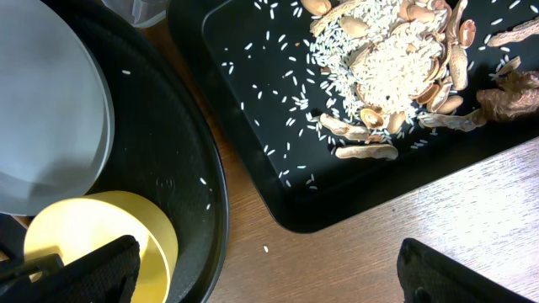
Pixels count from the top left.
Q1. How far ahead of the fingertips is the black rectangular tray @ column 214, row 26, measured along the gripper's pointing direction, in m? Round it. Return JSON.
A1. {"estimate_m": 0.15}

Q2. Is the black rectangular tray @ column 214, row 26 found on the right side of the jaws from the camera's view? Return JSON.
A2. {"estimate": false}

